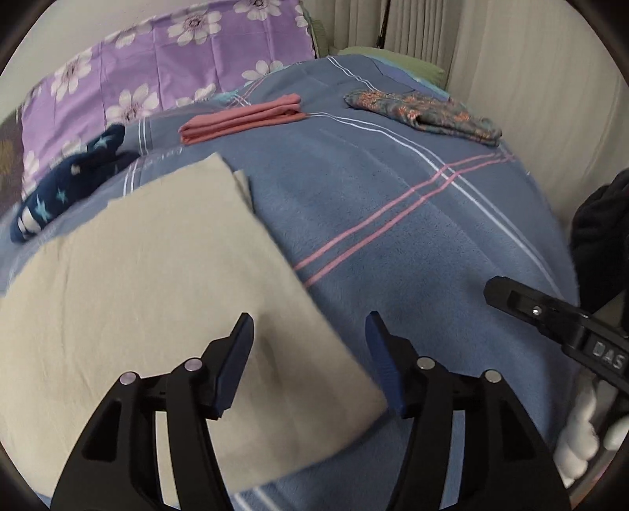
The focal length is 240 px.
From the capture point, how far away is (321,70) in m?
0.566

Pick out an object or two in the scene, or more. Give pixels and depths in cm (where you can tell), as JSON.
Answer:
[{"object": "folded pink garment", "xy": [243, 118], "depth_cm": 30.9}, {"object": "cream folded garment", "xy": [149, 298], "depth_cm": 15.2}, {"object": "blue striped blanket", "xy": [393, 244], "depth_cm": 18.7}, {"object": "purple flowered pillow", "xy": [157, 63]}, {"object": "dark blue star-patterned garment", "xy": [67, 184]}, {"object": "folded floral teal garment", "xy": [424, 112], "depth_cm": 28.4}]

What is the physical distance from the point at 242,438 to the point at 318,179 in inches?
8.73

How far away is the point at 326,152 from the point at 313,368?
219mm

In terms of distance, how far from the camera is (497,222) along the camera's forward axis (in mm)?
199

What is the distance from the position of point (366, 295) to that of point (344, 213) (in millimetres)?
77

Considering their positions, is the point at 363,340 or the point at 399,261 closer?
the point at 363,340

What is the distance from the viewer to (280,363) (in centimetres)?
13.1

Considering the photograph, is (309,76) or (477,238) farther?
(309,76)

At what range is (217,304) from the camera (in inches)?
6.01

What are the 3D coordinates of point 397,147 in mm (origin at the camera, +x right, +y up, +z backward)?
(102, 127, -251)

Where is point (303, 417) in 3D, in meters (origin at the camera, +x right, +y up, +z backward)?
(-0.004, -0.090, -0.113)

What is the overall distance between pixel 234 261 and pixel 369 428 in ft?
0.467

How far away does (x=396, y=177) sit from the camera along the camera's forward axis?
22.7 cm

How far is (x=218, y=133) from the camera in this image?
0.309 m

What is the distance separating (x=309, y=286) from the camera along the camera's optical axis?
164 millimetres

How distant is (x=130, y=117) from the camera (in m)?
0.611

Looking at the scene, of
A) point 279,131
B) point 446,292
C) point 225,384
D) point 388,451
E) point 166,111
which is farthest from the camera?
point 166,111
